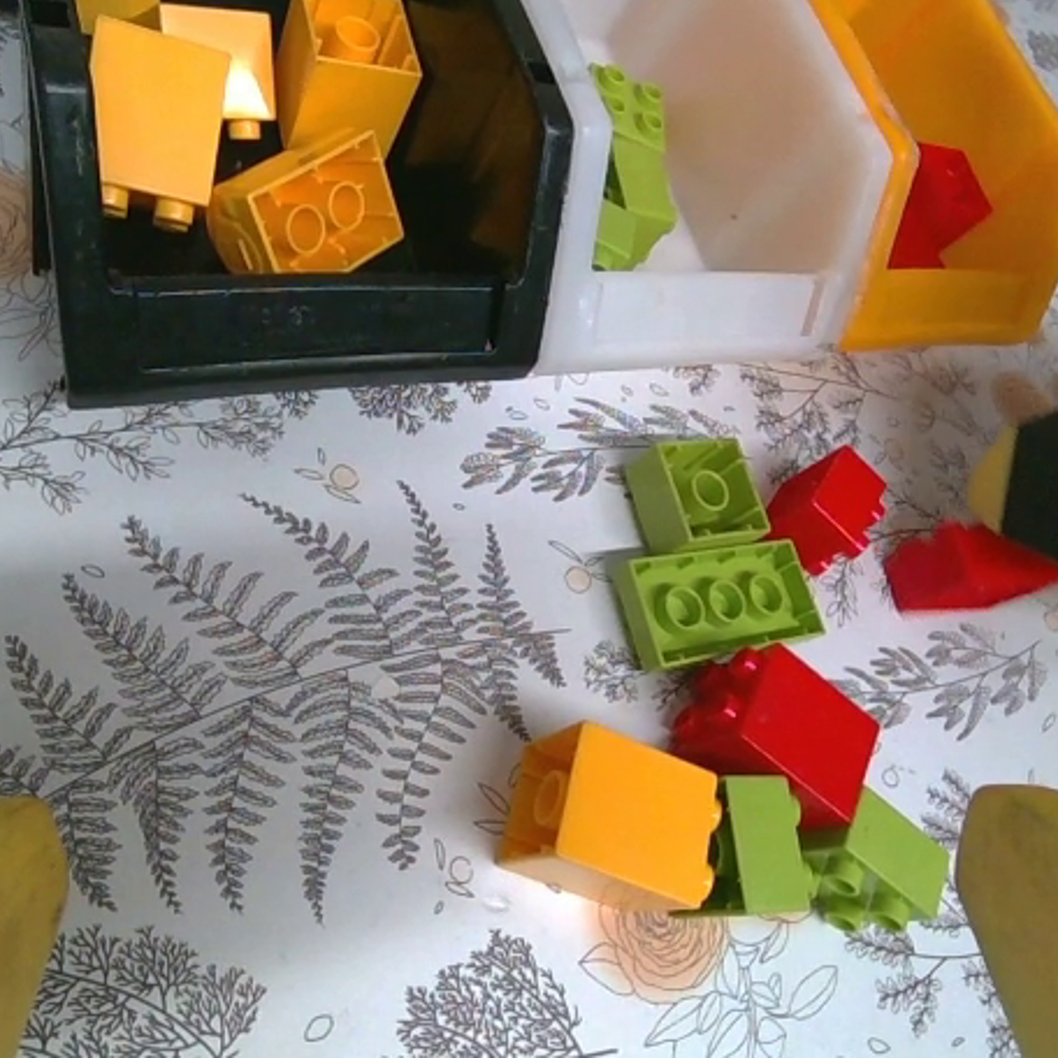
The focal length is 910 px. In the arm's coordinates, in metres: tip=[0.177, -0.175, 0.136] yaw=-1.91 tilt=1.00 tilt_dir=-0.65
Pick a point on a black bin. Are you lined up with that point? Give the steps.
Black bin: pixel (302, 328)
Going straight down, the gripper lands at: (263, 904)
Error right in the picture ≈ -0.013 m (as if seen from straight overhead; perspective puts the point's pixel right of the landing spot)
Error up in the picture ≈ 0.123 m
Picture right, in the arm's axes = (cos(yaw), sin(yaw)) = (cos(-1.91), sin(-1.91)) = (-0.333, -0.943)
Picture up, in the arm's axes = (-sin(yaw), cos(yaw)) = (0.943, -0.333)
Move = error right × picture right + error up × picture up = -0.013 × (-0.333, -0.943) + 0.123 × (0.943, -0.333) = (0.120, -0.029) m
Goal = tip + move = (0.177, -0.175) + (0.120, -0.029) = (0.297, -0.204) m
Distance to move = √(0.120² + (-0.029)²) = 0.123 m
Lined up (within 0.02 m)? 0.123 ≥ 0.02, so no
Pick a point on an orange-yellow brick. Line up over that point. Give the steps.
Orange-yellow brick: pixel (609, 815)
Going straight down, the gripper lands at: (263, 904)
Error right in the picture ≈ 0.068 m
Error up in the picture ≈ 0.018 m
Picture right, in the arm's axes = (cos(yaw), sin(yaw)) = (cos(-1.91), sin(-1.91)) = (-0.333, -0.943)
Picture up, in the arm's axes = (-sin(yaw), cos(yaw)) = (0.943, -0.333)
Move = error right × picture right + error up × picture up = 0.068 × (-0.333, -0.943) + 0.018 × (0.943, -0.333) = (-0.006, -0.070) m
Goal = tip + move = (0.177, -0.175) + (-0.006, -0.070) = (0.171, -0.245) m
Distance to move = √((-0.006)² + (-0.070)²) = 0.070 m
Already lined up (within 0.02 m)? 0.070 ≥ 0.02, so no
